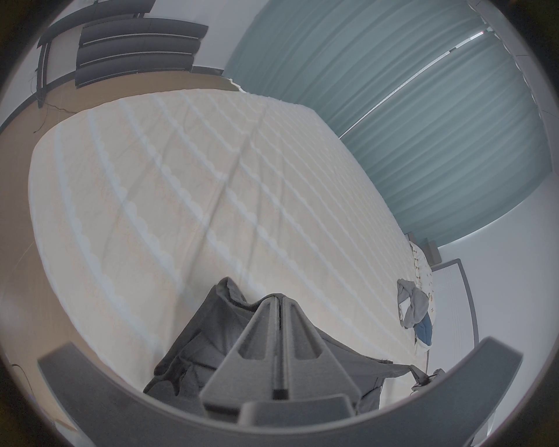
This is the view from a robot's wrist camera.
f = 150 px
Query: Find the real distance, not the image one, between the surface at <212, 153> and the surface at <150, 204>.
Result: about 15.5 centimetres
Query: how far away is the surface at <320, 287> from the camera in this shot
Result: about 29.0 centimetres
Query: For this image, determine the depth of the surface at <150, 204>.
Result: about 16.8 centimetres
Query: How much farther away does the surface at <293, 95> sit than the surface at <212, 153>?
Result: about 95.4 centimetres
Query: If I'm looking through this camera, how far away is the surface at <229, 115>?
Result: about 35.0 centimetres
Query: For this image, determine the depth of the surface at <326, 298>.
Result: about 28.8 centimetres
